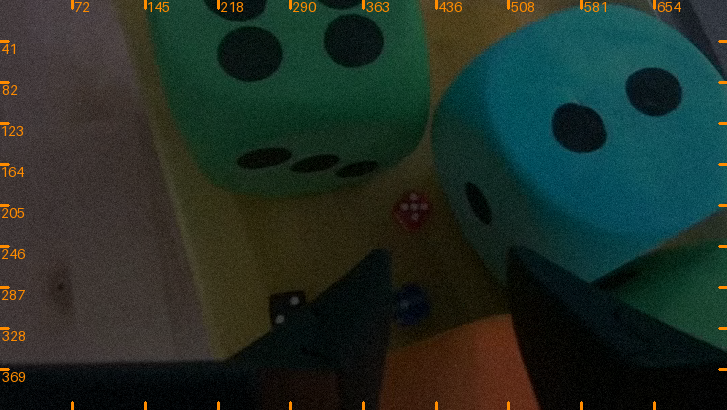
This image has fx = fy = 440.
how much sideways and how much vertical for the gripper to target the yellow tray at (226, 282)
Translate 8.9 centimeters to the left and 3.9 centimeters down.
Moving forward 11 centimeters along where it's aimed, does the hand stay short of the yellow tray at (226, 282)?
nope
